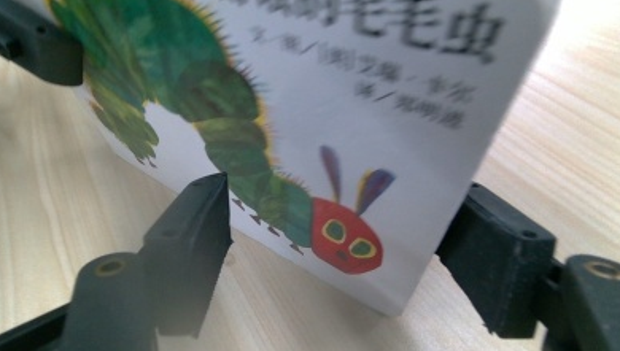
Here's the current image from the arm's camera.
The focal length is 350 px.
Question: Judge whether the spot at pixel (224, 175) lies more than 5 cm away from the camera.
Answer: yes

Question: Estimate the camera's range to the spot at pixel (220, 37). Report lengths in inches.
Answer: 3.3

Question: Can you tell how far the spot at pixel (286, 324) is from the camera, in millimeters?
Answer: 137

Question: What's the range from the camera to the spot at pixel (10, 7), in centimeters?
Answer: 11.5

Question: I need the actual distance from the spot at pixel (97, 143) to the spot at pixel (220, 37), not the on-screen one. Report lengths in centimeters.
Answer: 16.5

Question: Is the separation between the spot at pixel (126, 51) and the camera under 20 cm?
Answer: yes

